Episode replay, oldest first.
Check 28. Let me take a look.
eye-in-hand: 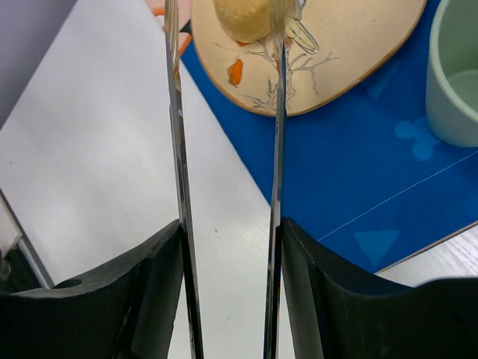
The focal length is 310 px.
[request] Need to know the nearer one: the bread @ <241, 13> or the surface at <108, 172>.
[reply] The bread @ <241, 13>
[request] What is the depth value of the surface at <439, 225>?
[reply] 22.8 cm
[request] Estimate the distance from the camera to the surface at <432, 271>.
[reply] 23.4 cm
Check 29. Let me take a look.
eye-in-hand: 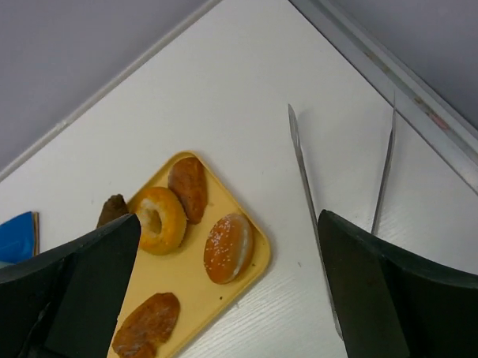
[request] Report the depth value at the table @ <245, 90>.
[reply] 46.7 cm
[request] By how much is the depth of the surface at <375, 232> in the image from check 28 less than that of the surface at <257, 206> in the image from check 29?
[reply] 15.7 cm
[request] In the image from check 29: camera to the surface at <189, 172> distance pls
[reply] 43.7 cm
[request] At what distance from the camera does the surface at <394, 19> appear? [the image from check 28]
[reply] 22.7 cm
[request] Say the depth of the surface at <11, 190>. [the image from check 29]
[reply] 62.2 cm
